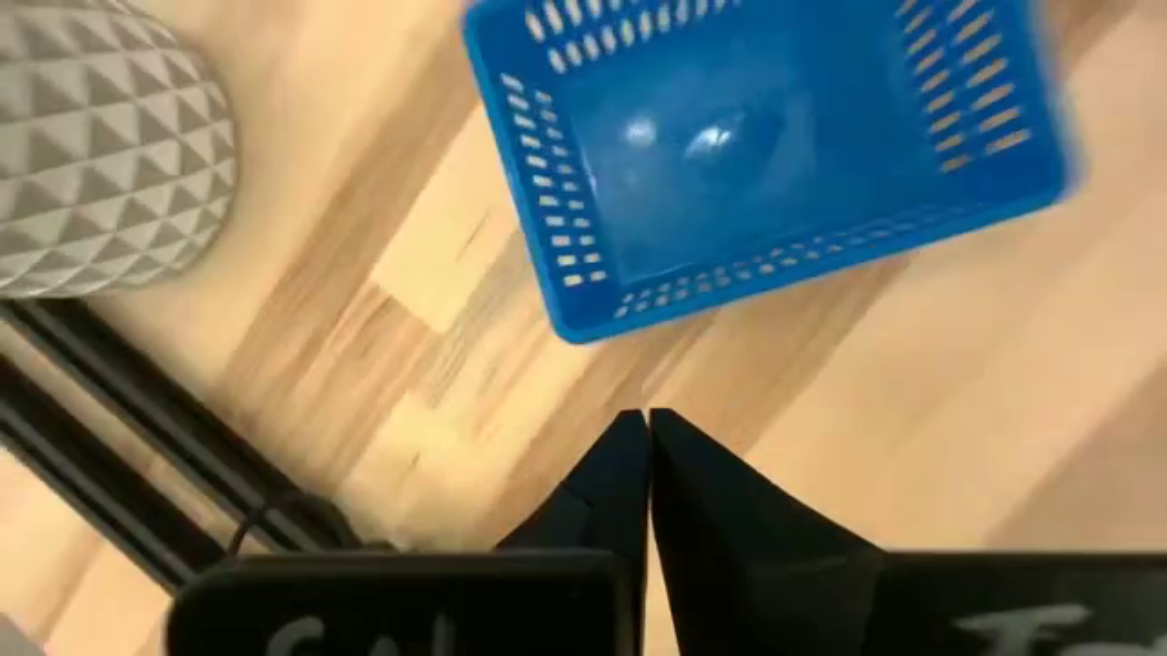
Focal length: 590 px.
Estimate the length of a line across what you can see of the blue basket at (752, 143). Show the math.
True size ≈ 15.8 cm
Edges: (510, 179), (1034, 29)
Size in pixels = √((1034 − 510)² + (179 − 29)²) = 545 px
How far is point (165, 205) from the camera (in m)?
0.234
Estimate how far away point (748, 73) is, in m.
0.225
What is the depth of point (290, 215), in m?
0.267
